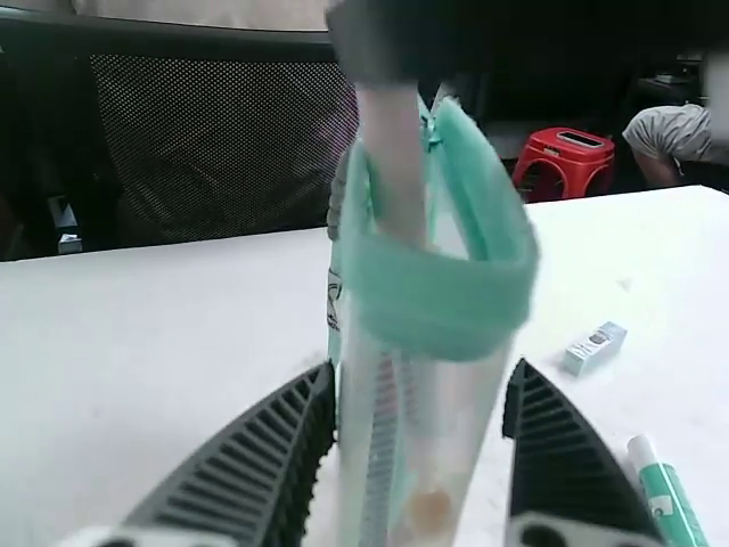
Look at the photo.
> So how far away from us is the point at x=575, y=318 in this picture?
approx. 34.1 cm
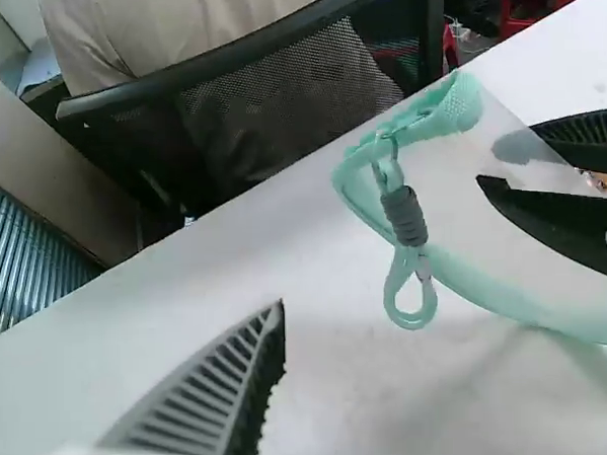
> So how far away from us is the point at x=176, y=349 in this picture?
approx. 39.0 cm
